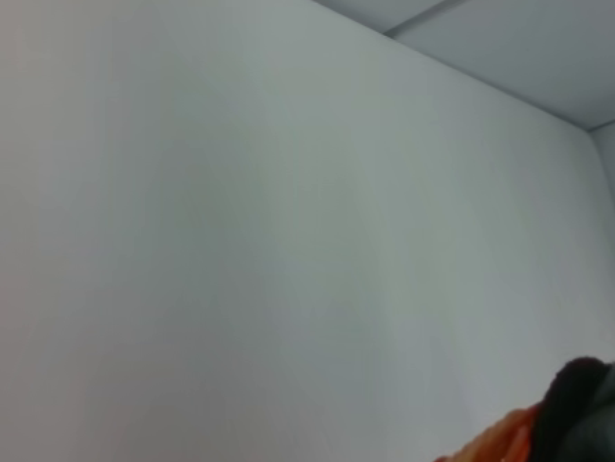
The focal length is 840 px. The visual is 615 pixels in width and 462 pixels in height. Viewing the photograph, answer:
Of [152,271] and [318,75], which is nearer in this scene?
[152,271]

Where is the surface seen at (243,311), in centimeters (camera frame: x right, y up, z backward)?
(-3.1, -4.0, -41.6)

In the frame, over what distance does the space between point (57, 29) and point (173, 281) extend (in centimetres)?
12.6

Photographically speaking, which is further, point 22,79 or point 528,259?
point 528,259

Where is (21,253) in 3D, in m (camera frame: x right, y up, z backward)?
(-0.115, -0.009, -0.336)

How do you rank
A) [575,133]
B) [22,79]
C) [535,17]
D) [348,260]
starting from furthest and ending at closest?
[575,133], [535,17], [348,260], [22,79]

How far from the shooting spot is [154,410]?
1.193 feet

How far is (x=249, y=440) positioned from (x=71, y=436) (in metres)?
0.10

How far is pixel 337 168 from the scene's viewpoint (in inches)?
19.73

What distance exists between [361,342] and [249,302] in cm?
8.6

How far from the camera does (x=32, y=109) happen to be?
0.36 meters

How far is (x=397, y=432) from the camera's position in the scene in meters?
0.48

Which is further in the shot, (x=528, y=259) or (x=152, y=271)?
(x=528, y=259)

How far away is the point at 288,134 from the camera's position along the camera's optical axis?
474mm

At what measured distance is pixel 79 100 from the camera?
1.231 feet

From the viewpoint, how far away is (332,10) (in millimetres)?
562

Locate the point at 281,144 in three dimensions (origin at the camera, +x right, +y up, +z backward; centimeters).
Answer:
(-1.5, 4.8, -46.7)

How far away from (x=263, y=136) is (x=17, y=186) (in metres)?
0.15

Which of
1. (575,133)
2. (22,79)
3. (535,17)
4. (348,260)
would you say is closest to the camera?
(22,79)

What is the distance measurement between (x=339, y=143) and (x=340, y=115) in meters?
0.02

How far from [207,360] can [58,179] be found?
108 mm

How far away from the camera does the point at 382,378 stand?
0.48m

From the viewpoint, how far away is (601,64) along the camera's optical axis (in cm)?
73.8
